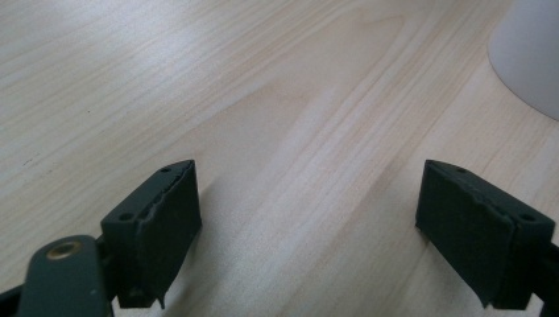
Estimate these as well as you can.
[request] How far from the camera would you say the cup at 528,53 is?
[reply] About 12.2 centimetres.
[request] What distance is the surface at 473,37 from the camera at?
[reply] The camera is 15.1 centimetres from the surface at 473,37.
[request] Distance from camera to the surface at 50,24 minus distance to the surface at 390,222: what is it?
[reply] Approximately 5.4 centimetres.
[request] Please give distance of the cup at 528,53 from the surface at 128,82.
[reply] About 18.0 centimetres apart.
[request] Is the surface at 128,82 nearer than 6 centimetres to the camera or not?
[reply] Nope
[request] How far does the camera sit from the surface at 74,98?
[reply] Maybe 13.3 centimetres.
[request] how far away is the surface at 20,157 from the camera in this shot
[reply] 11.8 centimetres from the camera.
